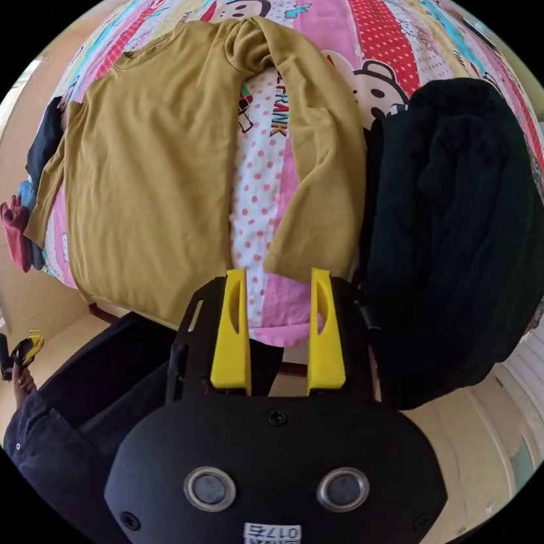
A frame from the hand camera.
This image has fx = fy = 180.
How far is point (x=379, y=280) from me, looking through this camera? Report lengths in mm. Use a full sentence. The scene depth at point (x=379, y=280) is 148 mm.
So how far away from us is point (x=222, y=196) in this picture? Report lengths in mm. Use a full sentence. Along the camera's viewing axis, point (x=222, y=196) is 198 mm out.
Tell me the distance from the camera to point (x=317, y=200). Report lengths in mm. Use a full sentence. The scene depth at point (x=317, y=200) is 159 mm.
Along the viewing direction, how far away is point (x=334, y=261)? Report lengths in mm. Use a full sentence. Point (x=334, y=261) lies at roughly 177 mm from the camera.
Work out how far point (x=116, y=296) is from the camera's viewpoint. Report lengths in mm. Use a full sentence. The distance between the lens and point (x=116, y=296) is 247 mm.
